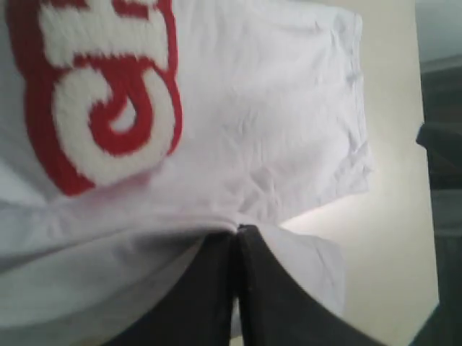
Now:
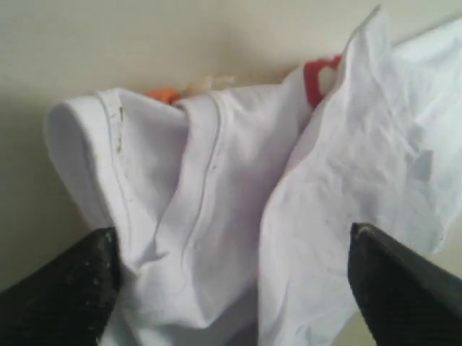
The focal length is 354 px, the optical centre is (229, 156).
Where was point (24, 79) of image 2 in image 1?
out of view
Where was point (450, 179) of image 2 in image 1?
[298, 164]
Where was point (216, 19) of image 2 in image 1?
out of view
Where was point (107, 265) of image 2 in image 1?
on the gripper
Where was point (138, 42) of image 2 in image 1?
out of view
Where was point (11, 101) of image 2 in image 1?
out of view
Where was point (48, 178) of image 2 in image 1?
out of view
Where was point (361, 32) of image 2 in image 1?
out of view
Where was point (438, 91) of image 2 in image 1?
[291, 62]
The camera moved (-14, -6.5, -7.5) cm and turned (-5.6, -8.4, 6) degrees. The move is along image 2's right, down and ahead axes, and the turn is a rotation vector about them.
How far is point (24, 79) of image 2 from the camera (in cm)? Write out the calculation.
In image 1: out of view, so can't triangulate
Depth ≈ 14.6 cm
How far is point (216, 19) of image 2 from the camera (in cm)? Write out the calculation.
In image 1: out of view, so can't triangulate
Depth ≈ 21.4 cm
